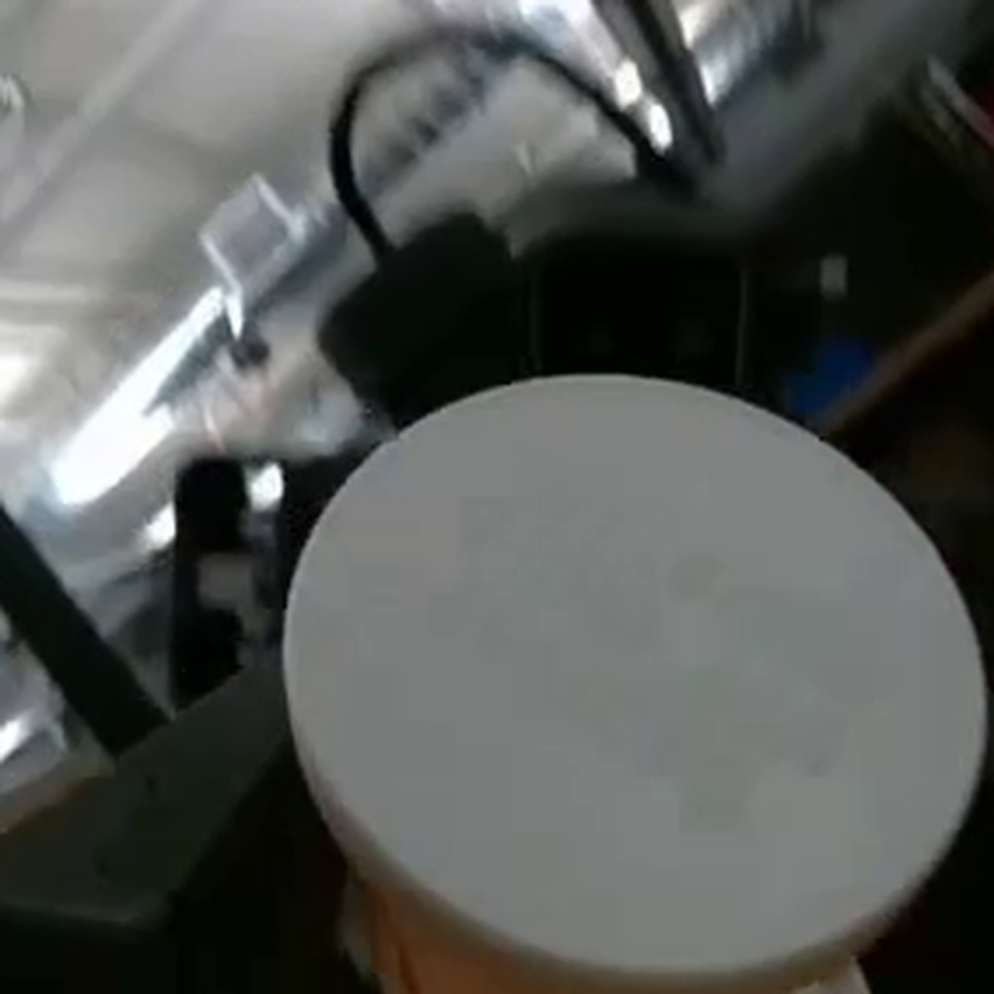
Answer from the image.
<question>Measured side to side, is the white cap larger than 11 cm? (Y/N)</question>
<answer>N.</answer>
